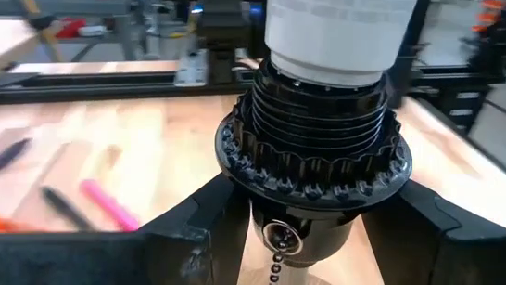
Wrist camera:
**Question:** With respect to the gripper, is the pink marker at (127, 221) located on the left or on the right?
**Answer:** left

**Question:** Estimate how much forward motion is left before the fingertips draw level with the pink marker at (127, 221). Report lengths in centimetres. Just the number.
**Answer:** 13.8

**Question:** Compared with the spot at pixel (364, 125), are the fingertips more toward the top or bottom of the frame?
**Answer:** bottom

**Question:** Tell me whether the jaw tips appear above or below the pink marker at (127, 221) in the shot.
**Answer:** above

